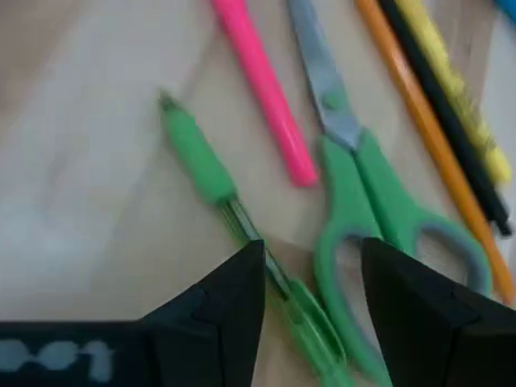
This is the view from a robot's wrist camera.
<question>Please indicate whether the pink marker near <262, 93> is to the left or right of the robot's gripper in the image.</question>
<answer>left</answer>
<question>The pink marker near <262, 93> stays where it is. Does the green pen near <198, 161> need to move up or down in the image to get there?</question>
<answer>up</answer>
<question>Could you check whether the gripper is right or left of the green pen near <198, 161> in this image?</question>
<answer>right</answer>
